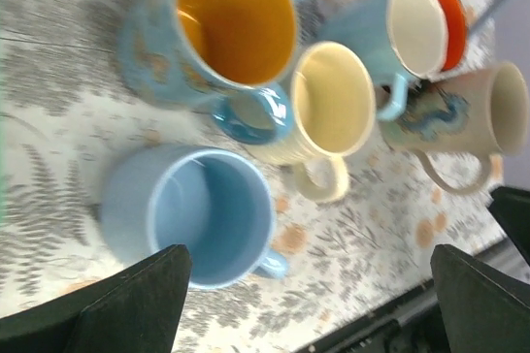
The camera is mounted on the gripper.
With respect to the light blue mug at (367, 28), does the cream mug at (327, 84) appear down or up in the frame?
down
Which direction, right or left, would a robot push the cream mug at (327, 84) to get it to the blue-handled mug at (207, 35)?
left
With the light blue mug at (367, 28) as reference, answer right or left: where is the blue-handled mug at (207, 35) in the image?
left
